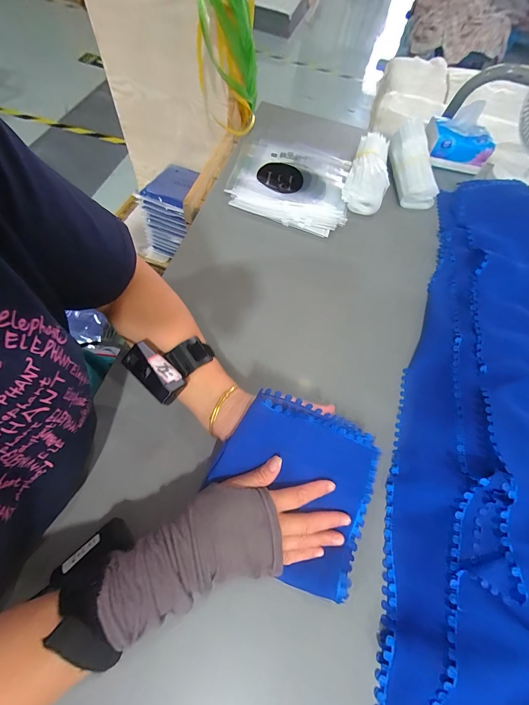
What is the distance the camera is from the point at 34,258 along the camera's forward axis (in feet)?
0.735

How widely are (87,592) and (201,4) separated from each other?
79.9 centimetres

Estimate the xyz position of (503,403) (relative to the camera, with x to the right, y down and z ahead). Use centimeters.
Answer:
(31.0, 6.6, 38.2)

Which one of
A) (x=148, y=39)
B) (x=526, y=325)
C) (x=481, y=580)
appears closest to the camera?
(x=481, y=580)

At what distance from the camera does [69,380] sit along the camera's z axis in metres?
0.259

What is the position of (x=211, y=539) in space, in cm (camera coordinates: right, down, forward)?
(-4.9, 17.3, 27.2)

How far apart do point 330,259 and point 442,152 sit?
16.73 inches

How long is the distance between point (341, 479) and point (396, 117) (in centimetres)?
105.9

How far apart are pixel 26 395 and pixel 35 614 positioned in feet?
0.571

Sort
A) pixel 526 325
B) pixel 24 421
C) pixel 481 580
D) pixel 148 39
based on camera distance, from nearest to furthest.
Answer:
pixel 24 421
pixel 481 580
pixel 526 325
pixel 148 39

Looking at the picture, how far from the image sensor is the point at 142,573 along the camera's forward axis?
248 mm

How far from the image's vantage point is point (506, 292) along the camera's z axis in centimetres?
48.0

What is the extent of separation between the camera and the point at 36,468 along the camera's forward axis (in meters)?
0.268

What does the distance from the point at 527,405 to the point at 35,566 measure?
0.610 meters

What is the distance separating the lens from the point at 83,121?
1708 millimetres

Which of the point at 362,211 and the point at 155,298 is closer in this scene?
the point at 155,298

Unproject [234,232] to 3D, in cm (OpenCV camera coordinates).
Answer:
(-5.6, -22.4, 55.0)

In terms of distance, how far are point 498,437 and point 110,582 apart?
1.418ft

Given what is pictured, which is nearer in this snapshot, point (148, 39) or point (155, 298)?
point (155, 298)

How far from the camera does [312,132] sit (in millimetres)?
732

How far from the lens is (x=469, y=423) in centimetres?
38.6

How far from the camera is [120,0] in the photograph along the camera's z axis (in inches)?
21.10

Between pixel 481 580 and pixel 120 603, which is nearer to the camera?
pixel 120 603
